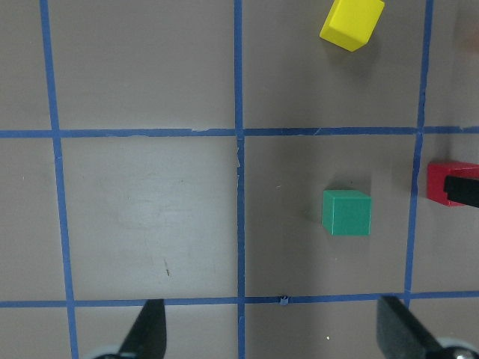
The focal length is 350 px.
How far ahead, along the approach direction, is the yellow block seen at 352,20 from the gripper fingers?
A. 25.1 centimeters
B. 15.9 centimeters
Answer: A
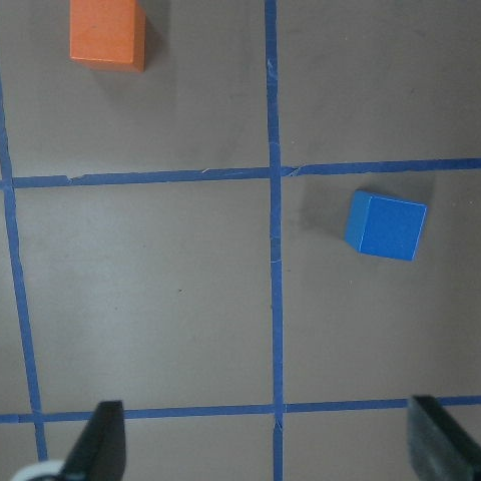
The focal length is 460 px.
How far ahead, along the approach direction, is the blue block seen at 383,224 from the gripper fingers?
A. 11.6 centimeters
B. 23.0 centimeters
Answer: B
